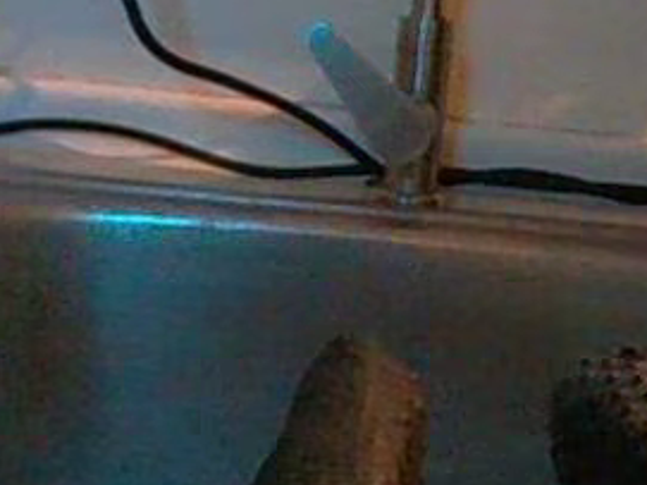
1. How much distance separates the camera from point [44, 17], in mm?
~497 mm
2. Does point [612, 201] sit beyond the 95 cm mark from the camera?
no
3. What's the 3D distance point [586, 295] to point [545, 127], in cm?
~12.1 cm
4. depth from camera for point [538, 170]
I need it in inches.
~19.5 in
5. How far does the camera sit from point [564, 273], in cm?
~41.8 cm
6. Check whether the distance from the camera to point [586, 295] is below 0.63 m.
yes
